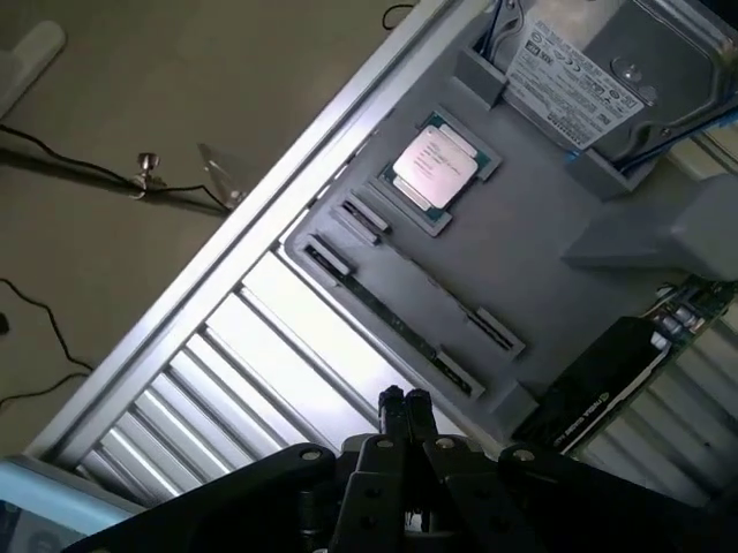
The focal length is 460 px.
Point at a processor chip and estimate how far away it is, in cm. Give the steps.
Pixel: (436, 166)
Edge pixels: (410, 145), (460, 190)
Span in pixels = sqrt((460 - 410)^2 + (190 - 145)^2) = 67 px
Real span: about 4.1 cm
Depth = focal length * real span / span in pixels = 460 * 4.1 / 67 = 28.1 cm
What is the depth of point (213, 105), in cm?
120.1
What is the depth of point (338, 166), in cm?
30.6
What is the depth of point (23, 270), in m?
1.268
